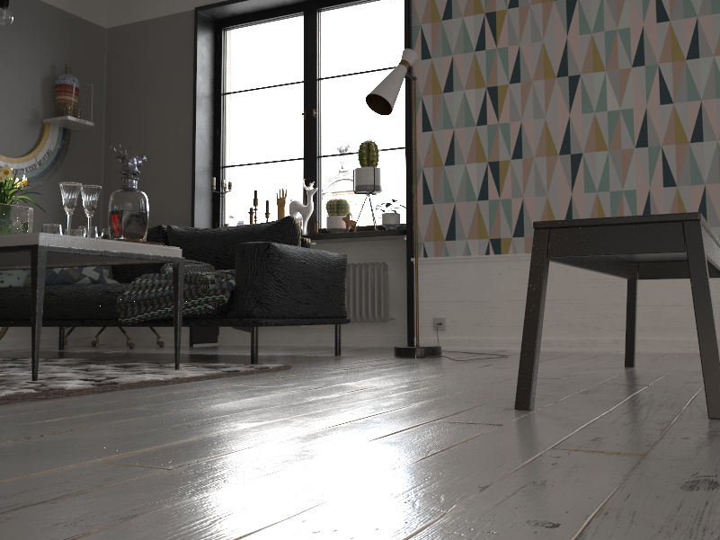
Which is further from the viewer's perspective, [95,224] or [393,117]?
[393,117]

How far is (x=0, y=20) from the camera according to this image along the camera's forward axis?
11.1ft

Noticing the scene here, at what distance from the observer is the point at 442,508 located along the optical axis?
96 cm

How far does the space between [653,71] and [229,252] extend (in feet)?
8.78

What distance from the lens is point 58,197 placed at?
6.15m

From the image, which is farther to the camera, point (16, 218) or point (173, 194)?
point (173, 194)

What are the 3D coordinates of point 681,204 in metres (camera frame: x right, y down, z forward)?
(1.84, -0.37, 4.48)

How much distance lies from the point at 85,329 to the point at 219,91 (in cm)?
216

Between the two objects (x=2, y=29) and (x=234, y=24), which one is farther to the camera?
(x=234, y=24)

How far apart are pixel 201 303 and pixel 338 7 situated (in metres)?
3.00

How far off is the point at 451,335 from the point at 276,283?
1622 millimetres

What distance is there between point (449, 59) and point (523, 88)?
21.9 inches

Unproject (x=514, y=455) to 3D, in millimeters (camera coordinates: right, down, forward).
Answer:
(252, 301, 1300)

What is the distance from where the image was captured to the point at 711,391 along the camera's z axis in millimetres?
1706

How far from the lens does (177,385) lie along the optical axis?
8.67 ft

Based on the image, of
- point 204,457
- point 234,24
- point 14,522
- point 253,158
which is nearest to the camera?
point 14,522

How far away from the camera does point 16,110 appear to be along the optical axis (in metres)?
5.82

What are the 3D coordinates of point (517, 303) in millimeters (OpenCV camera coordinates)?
(971, 205, 4896)

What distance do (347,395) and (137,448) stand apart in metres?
0.96

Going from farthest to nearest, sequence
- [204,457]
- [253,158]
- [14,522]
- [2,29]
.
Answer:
[253,158] > [2,29] > [204,457] > [14,522]

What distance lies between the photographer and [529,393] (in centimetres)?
188

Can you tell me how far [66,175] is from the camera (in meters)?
6.22

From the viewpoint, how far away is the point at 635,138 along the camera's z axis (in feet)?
15.1
